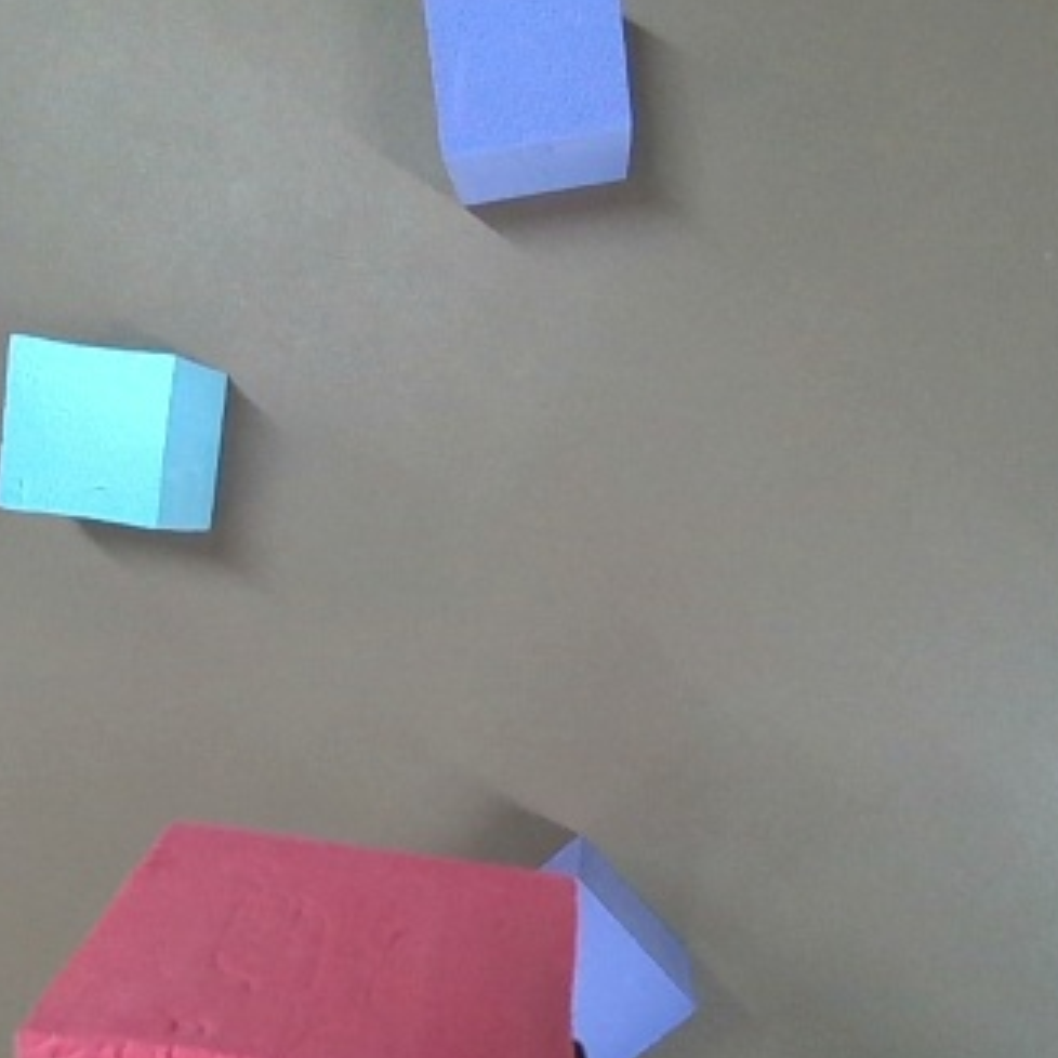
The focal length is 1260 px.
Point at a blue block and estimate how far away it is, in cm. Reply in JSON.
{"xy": [527, 24], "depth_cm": 38.9}
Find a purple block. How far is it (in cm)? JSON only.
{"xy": [634, 981], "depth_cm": 42.0}
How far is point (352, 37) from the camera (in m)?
0.456
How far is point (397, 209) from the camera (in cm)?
46.0
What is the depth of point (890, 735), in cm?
45.6
